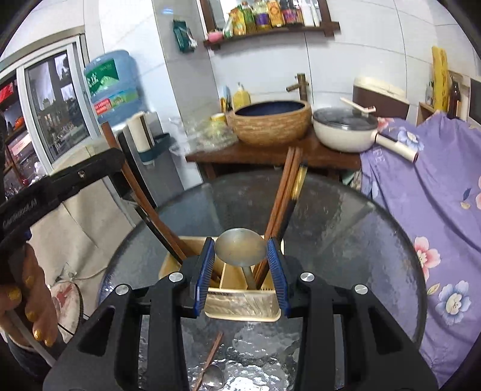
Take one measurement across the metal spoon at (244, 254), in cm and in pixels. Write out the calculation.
True span ≈ 2.9 cm
Opposite edges: (233, 266), (262, 237)
Apparent span = √((262 − 233)² + (266 − 237)²) = 41 px
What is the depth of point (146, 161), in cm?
79.0
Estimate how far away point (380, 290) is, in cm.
23.6
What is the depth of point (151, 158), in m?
0.787
